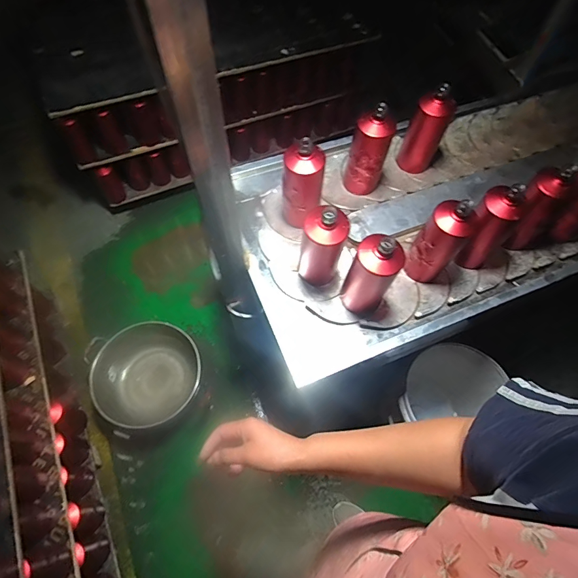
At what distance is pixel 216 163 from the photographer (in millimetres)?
552

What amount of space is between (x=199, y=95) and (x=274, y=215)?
0.45 meters

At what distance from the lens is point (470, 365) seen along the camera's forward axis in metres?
1.16

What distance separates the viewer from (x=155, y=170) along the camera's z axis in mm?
1561

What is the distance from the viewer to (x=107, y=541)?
105.7 centimetres

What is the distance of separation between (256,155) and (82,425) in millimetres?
1239

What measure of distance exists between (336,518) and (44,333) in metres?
1.08

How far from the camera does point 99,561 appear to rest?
1021 millimetres

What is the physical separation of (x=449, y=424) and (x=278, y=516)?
97.6cm

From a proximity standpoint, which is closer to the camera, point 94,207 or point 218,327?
point 218,327

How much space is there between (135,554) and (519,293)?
4.205 feet

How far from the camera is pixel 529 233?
2.781 ft

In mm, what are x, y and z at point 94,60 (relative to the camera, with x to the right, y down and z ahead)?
(-669, -786, 1357)

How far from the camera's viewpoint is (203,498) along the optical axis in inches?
48.39

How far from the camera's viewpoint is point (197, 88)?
447mm

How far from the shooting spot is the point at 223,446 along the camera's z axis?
518mm

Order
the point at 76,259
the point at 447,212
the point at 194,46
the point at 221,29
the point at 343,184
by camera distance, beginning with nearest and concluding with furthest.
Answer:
the point at 194,46, the point at 447,212, the point at 343,184, the point at 221,29, the point at 76,259

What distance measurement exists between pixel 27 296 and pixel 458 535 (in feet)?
4.22

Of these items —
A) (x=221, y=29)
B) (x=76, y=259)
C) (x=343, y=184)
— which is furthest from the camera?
(x=76, y=259)

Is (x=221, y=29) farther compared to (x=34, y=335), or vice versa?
(x=221, y=29)

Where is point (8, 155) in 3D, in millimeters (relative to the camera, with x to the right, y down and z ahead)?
(-1067, -507, 1501)

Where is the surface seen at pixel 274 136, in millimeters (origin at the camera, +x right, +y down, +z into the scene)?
(-61, -662, 1710)

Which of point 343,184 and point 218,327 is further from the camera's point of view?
point 218,327
